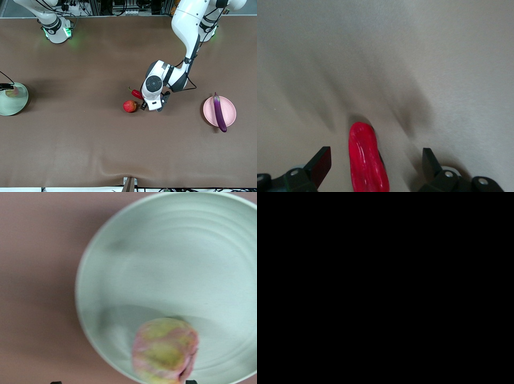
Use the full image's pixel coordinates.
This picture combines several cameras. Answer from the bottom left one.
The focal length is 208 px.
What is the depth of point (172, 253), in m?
0.212
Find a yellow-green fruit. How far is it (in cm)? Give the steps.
Location: (164, 353)
Opposite edges: (133, 345), (194, 362)
Size in the image = √((194 − 133)² + (362 − 345)²) = 63 px
True size ≈ 6.2 cm
Depth = focal length × true size / size in the image = 208 × 6.2 / 63 = 20.5 cm
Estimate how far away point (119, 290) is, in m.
0.238
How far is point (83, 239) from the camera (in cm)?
22.5
